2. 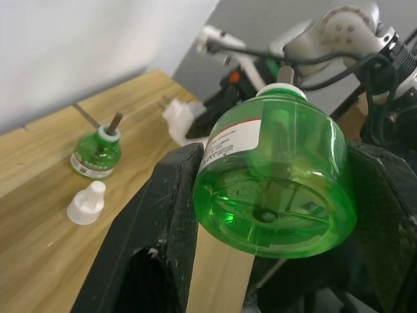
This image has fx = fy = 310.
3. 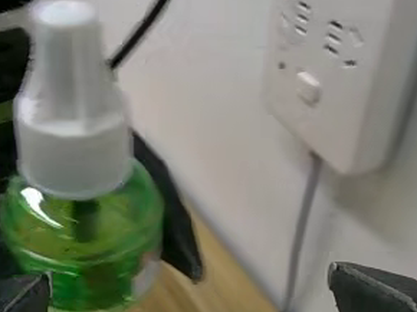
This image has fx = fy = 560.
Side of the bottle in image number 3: left.
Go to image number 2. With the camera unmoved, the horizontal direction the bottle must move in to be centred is left.
